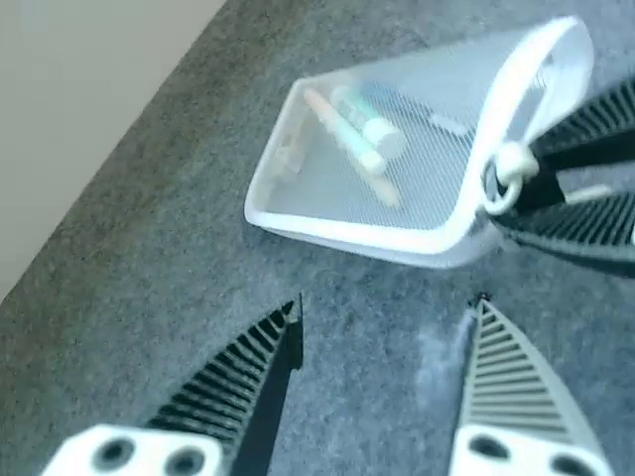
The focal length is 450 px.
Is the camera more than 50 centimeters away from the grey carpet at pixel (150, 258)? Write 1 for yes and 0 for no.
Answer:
0
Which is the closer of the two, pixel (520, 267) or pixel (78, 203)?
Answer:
Pixel (520, 267)
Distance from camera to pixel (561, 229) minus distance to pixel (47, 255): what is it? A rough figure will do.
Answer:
Around -32 centimeters
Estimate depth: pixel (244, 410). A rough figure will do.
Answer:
Around 9 centimeters
